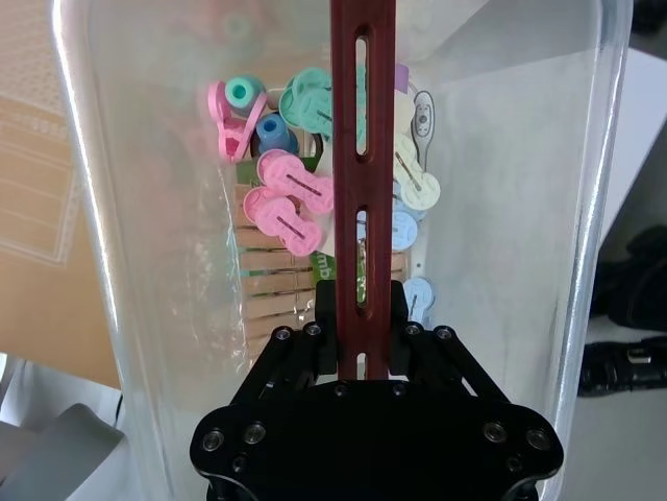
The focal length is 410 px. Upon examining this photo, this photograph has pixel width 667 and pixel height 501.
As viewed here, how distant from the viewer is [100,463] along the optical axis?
0.50m

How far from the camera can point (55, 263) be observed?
473 mm

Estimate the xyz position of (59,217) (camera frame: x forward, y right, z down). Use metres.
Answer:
(0.460, -0.308, -0.038)

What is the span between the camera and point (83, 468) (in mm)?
489

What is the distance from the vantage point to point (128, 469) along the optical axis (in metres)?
0.57

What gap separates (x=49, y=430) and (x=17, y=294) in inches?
6.73

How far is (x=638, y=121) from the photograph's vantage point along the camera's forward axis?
0.38m

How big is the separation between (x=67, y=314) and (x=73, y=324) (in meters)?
0.01

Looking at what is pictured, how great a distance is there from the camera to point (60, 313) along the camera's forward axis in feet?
1.60

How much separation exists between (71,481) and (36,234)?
0.29 m

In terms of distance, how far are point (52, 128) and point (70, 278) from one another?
168 millimetres

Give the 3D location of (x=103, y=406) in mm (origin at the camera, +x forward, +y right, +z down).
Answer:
(660, -371, 253)

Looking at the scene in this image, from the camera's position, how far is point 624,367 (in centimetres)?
81.0

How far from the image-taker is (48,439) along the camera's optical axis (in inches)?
19.28

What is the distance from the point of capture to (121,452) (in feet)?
1.77

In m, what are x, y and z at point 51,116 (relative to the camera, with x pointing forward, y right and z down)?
(0.433, -0.299, -0.144)
